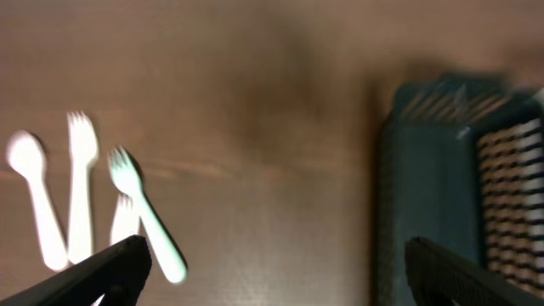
What lateral offset separates the white spoon near column 30, row 182 from the gripper's fingertips, in cm? No need to be exact. Reply in plain English.
Answer:
Roughly 28 cm to the left for the white spoon near column 30, row 182.
would 10 cm of forward travel leave the gripper short of the dark basket near column 391, row 195
Reply YES or NO.
Answer:
YES
remaining TCP advance to the white spoon near column 30, row 182, in cm? No need to be exact. Reply in plain English.
Answer:
Looks like 19 cm.
Left or right: which way must the jaws travel to line up with the dark basket near column 391, row 195? Reply in plain English.
Answer:
The answer is right.
